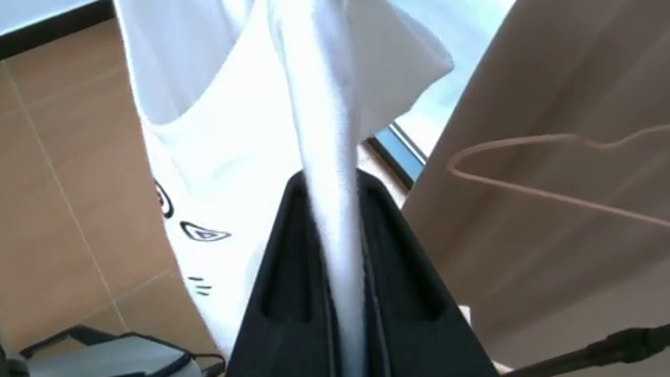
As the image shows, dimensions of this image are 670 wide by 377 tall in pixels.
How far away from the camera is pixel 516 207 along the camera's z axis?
0.885 metres

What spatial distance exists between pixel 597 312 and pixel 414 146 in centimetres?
83.6

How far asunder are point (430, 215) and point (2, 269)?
120.1 cm

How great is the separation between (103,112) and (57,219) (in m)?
0.417

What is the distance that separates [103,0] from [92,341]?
1.310m

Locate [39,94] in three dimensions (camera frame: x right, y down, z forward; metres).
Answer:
(-1.049, -0.334, 1.501)

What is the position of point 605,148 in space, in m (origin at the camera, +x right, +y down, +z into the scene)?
(0.388, -0.057, 0.671)

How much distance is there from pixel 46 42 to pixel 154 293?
1113 millimetres

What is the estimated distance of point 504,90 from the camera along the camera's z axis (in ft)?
2.433

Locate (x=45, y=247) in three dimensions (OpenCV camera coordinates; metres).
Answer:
(-0.854, 0.173, 1.238)

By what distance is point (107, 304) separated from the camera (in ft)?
3.898

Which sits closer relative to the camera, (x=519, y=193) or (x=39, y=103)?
(x=519, y=193)

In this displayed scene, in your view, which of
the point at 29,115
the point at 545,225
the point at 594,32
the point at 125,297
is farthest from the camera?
the point at 29,115

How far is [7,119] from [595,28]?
66.03 inches

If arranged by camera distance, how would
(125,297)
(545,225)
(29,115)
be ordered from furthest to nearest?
1. (29,115)
2. (125,297)
3. (545,225)

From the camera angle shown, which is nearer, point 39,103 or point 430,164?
point 430,164

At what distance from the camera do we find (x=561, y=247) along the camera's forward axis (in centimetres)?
86.7

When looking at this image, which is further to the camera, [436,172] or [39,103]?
[39,103]

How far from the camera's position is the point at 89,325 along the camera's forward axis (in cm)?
115.4

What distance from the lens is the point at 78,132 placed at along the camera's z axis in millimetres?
1443

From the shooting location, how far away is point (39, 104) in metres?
1.481

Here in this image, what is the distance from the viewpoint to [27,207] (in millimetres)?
1290

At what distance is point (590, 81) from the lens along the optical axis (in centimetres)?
64.8
